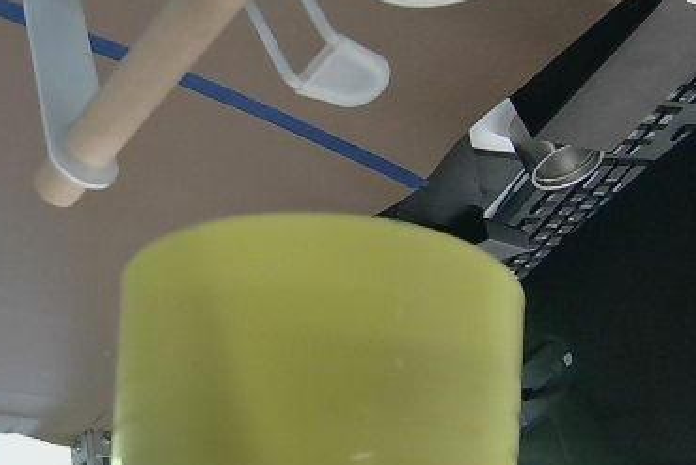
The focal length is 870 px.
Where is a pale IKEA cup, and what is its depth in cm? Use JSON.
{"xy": [316, 424], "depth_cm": 11.4}
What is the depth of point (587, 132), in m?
0.620
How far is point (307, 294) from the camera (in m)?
0.118
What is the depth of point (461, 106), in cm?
51.0
